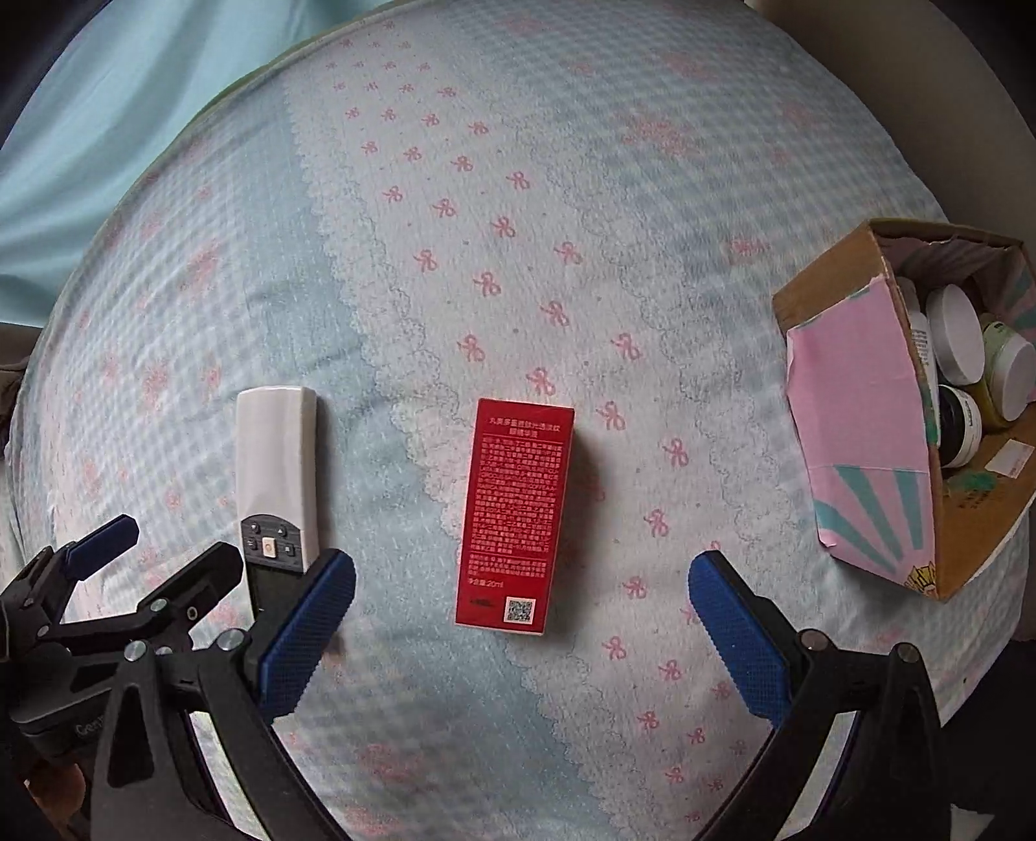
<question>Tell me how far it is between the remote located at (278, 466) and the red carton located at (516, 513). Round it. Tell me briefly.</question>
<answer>Roughly 5 inches.</answer>
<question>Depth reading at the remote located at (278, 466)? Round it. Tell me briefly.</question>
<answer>Depth: 8 inches.</answer>
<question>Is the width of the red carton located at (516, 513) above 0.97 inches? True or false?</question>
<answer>True.</answer>
